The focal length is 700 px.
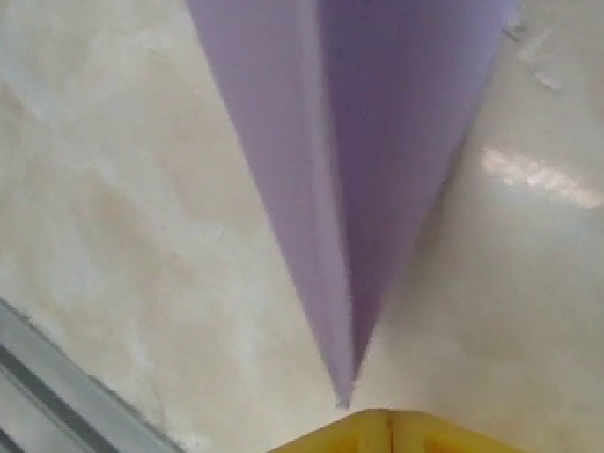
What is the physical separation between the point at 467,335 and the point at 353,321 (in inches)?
0.67

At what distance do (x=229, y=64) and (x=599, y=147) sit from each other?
0.056 m

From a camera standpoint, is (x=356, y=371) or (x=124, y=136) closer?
(x=356, y=371)

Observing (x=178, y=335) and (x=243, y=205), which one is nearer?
(x=243, y=205)

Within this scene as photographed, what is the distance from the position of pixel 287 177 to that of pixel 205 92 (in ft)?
0.075

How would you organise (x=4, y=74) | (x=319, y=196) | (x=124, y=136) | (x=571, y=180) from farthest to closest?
(x=4, y=74), (x=124, y=136), (x=319, y=196), (x=571, y=180)

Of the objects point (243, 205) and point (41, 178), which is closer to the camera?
point (243, 205)

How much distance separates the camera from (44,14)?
0.137 metres

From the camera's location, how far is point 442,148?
8.2 cm

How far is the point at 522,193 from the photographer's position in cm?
7.9

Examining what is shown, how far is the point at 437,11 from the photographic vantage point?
76mm

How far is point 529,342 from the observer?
8.4 centimetres

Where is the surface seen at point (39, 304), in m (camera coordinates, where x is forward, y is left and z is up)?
(0.169, 0.060, -0.018)

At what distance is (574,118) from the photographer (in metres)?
0.073

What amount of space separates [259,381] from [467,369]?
4.3 centimetres

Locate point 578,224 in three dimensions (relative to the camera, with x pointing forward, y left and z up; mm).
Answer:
(76, -31, 0)

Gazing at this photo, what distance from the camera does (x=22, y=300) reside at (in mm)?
175

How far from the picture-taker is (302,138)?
0.314 ft

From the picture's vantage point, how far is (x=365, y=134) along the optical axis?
0.087 m

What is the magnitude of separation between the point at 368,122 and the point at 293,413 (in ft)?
0.180

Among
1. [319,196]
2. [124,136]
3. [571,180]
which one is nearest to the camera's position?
[571,180]

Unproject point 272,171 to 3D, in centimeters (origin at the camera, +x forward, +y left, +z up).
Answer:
(10.3, 0.4, 0.8)
